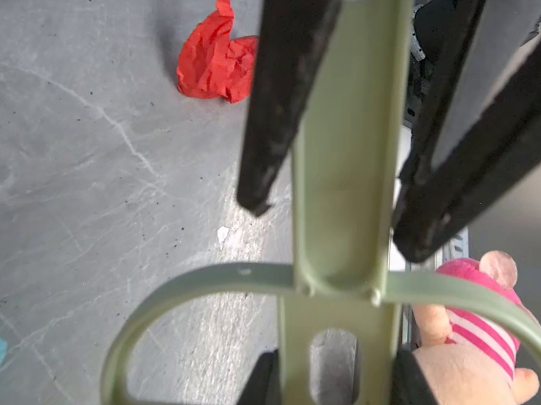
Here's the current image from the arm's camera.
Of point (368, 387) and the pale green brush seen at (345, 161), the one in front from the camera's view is the pale green brush seen at (345, 161).
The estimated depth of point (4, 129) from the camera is 228 millimetres.
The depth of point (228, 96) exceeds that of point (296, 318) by 193 millimetres.
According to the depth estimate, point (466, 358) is 282 millimetres from the camera.
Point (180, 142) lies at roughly 272 millimetres from the camera.
